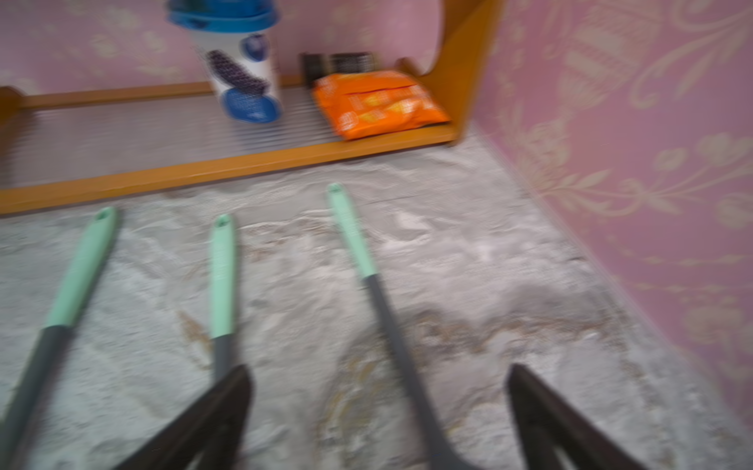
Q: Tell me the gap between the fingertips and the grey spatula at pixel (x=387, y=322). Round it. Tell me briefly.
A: roughly 9 cm
